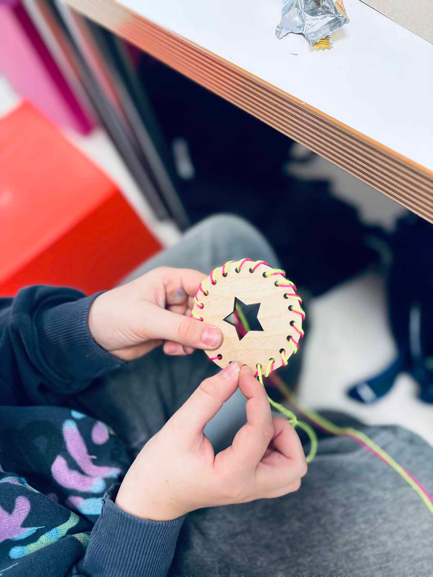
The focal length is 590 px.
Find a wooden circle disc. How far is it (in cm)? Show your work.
Position in the image: (265, 314)
Endpoints: (217, 268), (282, 364)
Size in the image = √((282 - 217)² + (364 - 268)²) = 116 px
Physical size ≈ 7.8 cm
Distance = focal length × physical size / size in the image = 590 × 7.8 / 116 = 39.7 cm
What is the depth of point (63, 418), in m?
0.45
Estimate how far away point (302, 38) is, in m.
0.39
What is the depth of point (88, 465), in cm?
44.0
